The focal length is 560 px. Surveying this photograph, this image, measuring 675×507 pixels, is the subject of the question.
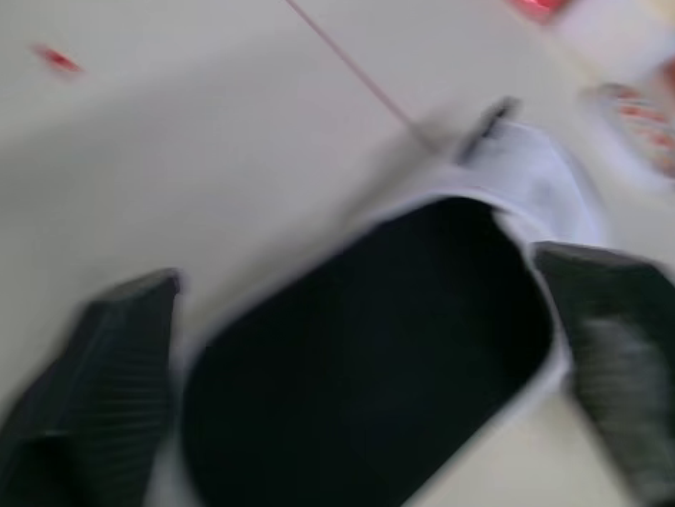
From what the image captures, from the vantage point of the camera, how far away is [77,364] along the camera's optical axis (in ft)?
0.223

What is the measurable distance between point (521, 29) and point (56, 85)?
0.395 metres

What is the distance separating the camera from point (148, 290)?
0.290 feet

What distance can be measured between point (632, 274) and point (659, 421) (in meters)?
0.020

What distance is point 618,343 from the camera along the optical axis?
0.264 ft

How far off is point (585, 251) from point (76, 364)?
0.081 metres

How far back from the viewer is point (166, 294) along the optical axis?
97 millimetres

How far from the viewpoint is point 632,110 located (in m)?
0.474

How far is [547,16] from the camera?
0.491 metres

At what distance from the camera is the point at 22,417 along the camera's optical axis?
0.062m

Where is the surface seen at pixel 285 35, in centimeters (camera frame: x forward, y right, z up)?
(27.1, -2.6, 10.7)

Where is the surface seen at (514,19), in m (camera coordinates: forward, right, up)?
(0.467, 0.146, 0.194)

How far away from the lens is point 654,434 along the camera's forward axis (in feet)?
0.247

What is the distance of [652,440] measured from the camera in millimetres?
76

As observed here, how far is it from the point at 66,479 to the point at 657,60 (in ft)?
1.794

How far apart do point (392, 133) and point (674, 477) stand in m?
0.225

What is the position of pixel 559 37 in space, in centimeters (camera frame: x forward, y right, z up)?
(50.0, 19.6, 19.0)

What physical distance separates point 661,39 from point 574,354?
482 millimetres
